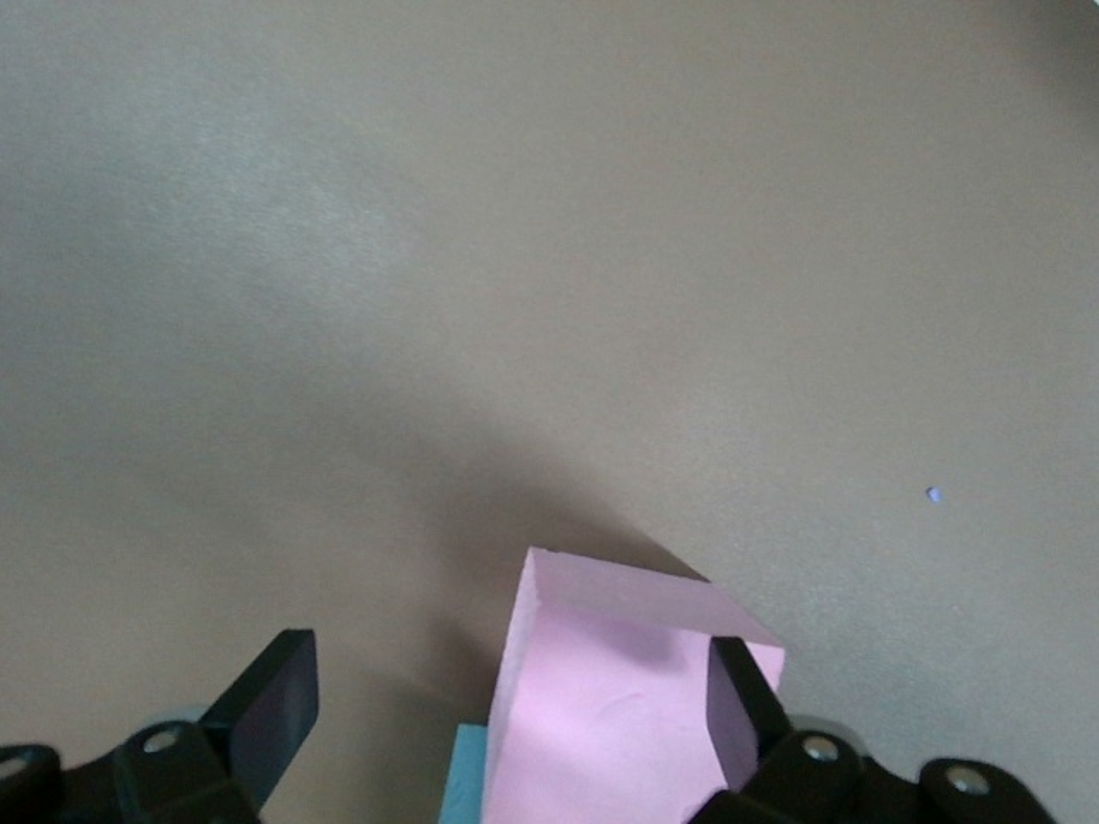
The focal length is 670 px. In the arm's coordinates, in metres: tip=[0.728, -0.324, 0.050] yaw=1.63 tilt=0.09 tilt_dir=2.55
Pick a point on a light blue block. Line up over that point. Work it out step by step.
Light blue block: pixel (471, 742)
Going straight down, the gripper lands at: (513, 671)
Gap right in the picture ≈ -0.014 m
Gap up in the picture ≈ -0.040 m
Picture right, in the arm's axes = (cos(yaw), sin(yaw)) = (cos(1.63), sin(1.63)) = (-0.059, 0.998)
Picture up, in the arm's axes = (-sin(yaw), cos(yaw)) = (-0.998, -0.059)
Move = gap right × picture right + gap up × picture up = -0.014 × (-0.059, 0.998) + (-0.040) × (-0.998, -0.059) = (0.041, -0.012) m
Target = tip + move = (0.728, -0.324) + (0.041, -0.012) = (0.769, -0.336) m
Distance to move = √(0.041² + (-0.012)²) = 0.043 m
Lined up before the move (within 0.02 m)? 0.043 ≥ 0.02, so no
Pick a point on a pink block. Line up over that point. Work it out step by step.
Pink block: pixel (596, 720)
Going straight down, the gripper lands at: (513, 671)
Gap right in the picture ≈ 0.019 m
Gap up in the picture ≈ -0.010 m
Picture right, in the arm's axes = (cos(yaw), sin(yaw)) = (cos(1.63), sin(1.63)) = (-0.059, 0.998)
Picture up, in the arm's axes = (-sin(yaw), cos(yaw)) = (-0.998, -0.059)
Move = gap right × picture right + gap up × picture up = 0.019 × (-0.059, 0.998) + (-0.010) × (-0.998, -0.059) = (0.009, 0.020) m
Target = tip + move = (0.728, -0.324) + (0.009, 0.020) = (0.737, -0.304) m
Distance to move = √(0.009² + 0.020²) = 0.022 m
Lined up before the move (within 0.02 m)? 0.022 ≥ 0.02, so no
